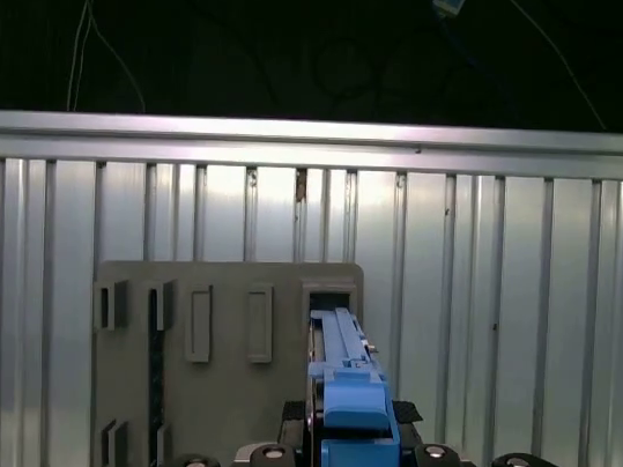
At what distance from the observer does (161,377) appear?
0.352 metres

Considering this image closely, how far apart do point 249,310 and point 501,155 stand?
23.5 cm

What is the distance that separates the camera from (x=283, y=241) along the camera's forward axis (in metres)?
0.367

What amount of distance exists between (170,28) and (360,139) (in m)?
1.055

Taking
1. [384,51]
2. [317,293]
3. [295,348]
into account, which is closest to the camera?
[317,293]

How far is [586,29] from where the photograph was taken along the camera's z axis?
4.002 feet

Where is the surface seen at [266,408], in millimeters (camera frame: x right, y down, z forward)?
(-35, 137, 356)

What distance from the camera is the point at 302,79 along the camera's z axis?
122.0 centimetres

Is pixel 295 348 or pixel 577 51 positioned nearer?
pixel 295 348

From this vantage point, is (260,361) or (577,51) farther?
(577,51)

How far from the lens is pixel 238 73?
4.007 ft

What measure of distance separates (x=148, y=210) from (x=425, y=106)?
100.4 centimetres

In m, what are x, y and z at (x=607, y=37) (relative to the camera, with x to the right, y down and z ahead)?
(0.793, -0.525, 1.221)

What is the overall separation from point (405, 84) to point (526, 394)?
3.285ft

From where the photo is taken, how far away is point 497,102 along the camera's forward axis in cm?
121.9

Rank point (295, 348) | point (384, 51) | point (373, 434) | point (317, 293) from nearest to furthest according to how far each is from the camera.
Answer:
point (373, 434) → point (317, 293) → point (295, 348) → point (384, 51)

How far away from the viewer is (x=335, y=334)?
0.199 metres

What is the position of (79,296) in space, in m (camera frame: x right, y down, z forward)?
(-0.186, 0.050, 0.366)

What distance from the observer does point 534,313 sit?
14.51 inches

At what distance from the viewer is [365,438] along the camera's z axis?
0.400ft

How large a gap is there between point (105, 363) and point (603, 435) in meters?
0.408

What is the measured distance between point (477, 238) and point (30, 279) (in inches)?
14.19

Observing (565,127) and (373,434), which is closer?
(373,434)
